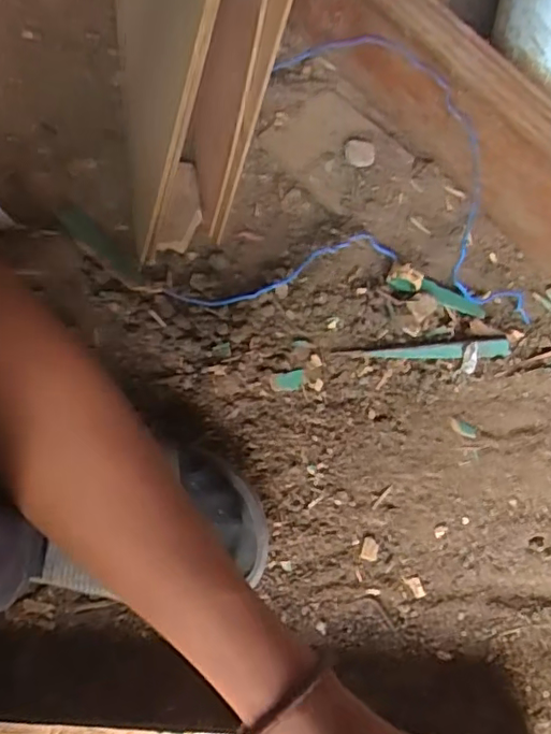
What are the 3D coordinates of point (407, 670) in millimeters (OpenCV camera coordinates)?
(87, 201, 411)

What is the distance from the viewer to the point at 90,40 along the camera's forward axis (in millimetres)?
644

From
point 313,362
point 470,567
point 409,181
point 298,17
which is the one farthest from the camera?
point 298,17

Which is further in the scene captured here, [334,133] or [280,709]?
[334,133]

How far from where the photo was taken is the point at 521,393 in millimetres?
478

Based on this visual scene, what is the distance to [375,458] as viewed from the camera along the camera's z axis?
46.6 centimetres

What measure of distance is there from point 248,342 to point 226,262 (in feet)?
0.278

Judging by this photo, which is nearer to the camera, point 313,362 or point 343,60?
point 313,362

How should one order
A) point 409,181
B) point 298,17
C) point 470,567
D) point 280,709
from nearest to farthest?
point 280,709 < point 470,567 < point 409,181 < point 298,17

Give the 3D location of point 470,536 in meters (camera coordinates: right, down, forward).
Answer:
(0.139, 0.121, 0.443)

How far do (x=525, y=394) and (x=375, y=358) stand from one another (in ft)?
0.385

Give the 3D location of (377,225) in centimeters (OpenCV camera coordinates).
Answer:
(8.4, -11.7, 51.4)

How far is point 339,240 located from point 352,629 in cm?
29.1

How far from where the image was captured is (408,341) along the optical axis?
492mm

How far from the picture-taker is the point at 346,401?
48.6 cm

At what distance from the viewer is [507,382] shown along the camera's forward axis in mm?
481

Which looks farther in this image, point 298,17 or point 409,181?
point 298,17

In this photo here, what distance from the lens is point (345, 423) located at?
476mm

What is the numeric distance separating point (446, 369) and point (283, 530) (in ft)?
0.580

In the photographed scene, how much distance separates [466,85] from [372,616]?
401 millimetres

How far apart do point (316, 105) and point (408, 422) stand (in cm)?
29.9

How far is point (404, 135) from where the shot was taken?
0.566 metres

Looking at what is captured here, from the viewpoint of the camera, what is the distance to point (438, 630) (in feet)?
1.377
